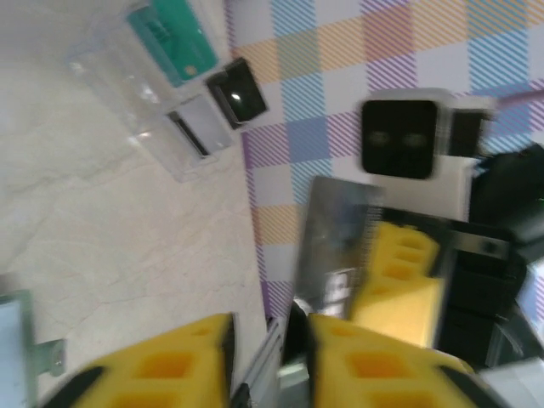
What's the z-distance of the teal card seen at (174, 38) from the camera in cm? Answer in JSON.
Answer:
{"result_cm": 33.0}
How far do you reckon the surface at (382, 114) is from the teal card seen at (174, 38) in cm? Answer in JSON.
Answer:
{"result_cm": 25.1}
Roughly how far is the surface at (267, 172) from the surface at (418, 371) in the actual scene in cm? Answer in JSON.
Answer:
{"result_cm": 68.9}
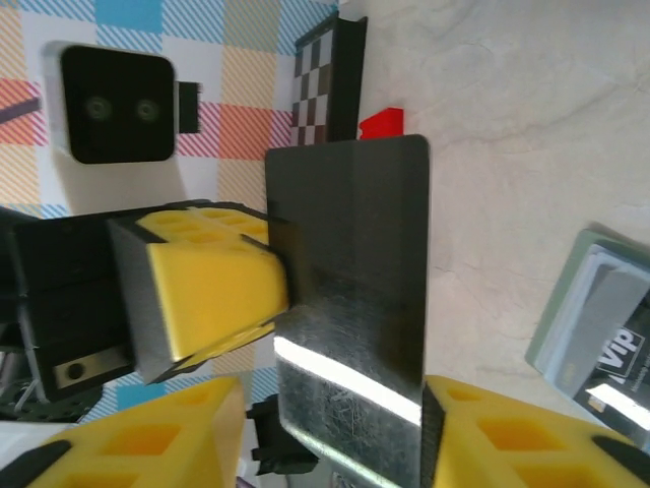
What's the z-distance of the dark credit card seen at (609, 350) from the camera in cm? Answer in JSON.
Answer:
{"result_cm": 22.4}
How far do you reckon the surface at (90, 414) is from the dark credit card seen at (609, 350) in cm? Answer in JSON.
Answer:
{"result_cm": 73.8}
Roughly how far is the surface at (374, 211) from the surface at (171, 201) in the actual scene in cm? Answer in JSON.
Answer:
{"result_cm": 12.1}
